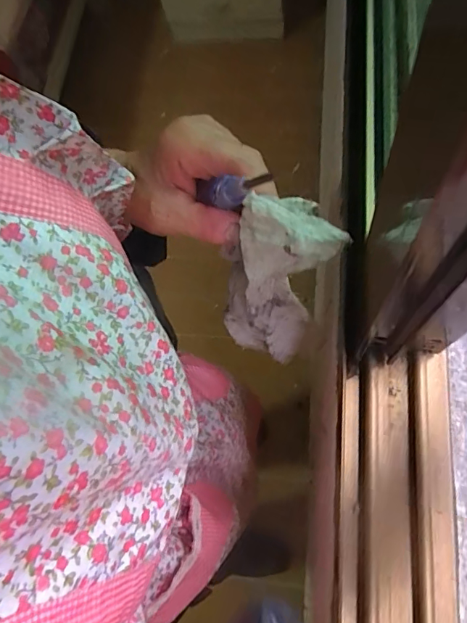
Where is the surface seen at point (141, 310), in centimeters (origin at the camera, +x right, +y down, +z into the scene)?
(-4.8, -0.1, 24.7)

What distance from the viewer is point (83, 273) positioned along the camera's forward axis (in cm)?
22.2

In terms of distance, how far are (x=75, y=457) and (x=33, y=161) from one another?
0.130m

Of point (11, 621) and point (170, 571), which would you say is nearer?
point (11, 621)

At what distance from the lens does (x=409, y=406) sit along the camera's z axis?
12.25 inches

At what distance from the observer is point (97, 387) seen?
20.6 centimetres

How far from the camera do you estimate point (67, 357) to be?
0.201 metres

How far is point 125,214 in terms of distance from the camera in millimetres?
304

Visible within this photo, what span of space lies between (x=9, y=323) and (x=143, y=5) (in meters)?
1.715

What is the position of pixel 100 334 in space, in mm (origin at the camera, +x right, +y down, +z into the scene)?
(-64, 11, 229)

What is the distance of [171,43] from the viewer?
1.611 meters

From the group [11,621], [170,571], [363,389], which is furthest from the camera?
[170,571]

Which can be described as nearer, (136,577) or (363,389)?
(136,577)

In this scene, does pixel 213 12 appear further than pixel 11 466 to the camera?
Yes

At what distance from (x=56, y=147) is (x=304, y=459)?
1.070 m

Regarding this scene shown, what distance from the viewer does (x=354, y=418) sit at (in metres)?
0.306

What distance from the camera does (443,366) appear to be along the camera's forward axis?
0.310 metres

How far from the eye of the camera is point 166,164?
27.2 centimetres

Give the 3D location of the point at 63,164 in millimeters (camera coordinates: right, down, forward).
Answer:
(-83, -72, 230)

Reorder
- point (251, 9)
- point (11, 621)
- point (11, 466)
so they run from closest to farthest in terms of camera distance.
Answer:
point (11, 466) → point (11, 621) → point (251, 9)

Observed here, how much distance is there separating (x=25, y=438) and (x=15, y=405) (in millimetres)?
12

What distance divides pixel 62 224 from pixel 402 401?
23.4cm

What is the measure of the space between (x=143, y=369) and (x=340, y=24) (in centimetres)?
173.0
